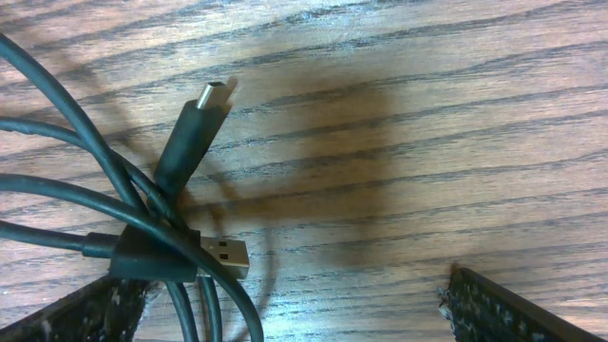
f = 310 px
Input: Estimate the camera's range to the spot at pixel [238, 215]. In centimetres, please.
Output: 9.4 centimetres
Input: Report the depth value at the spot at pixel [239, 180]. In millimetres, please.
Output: 91 millimetres
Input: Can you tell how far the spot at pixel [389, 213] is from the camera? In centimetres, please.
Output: 9.3 centimetres
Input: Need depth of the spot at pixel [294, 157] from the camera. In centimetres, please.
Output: 8.9 centimetres
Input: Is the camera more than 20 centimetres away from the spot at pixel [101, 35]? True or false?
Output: false
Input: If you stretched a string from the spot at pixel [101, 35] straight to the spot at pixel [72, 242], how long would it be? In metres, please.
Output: 0.058 metres
